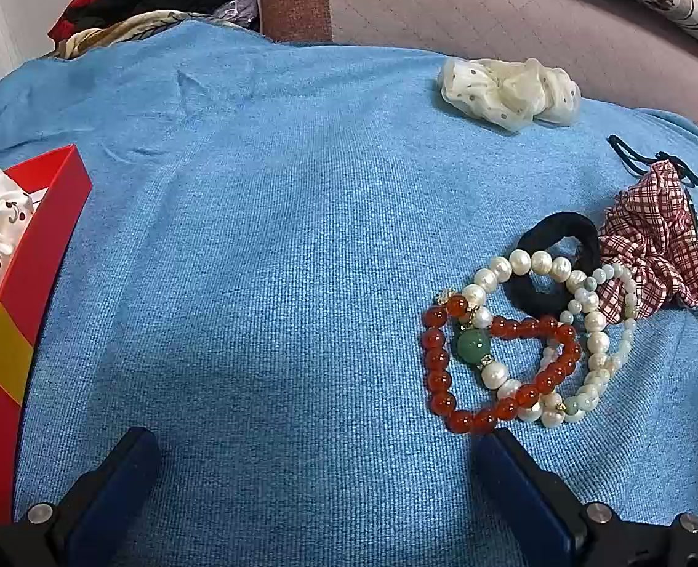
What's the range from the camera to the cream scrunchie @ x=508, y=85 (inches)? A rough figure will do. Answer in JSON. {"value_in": 9}
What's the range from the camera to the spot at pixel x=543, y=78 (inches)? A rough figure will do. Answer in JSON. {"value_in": 9}
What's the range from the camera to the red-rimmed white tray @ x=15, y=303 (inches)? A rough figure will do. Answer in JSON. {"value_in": 4}
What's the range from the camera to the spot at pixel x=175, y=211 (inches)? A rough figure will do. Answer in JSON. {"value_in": 6}
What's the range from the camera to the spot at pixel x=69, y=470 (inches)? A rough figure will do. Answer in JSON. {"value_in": 3}
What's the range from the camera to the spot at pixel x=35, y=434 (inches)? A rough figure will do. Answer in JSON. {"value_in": 3}
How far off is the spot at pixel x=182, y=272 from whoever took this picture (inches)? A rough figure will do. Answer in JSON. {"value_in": 5}
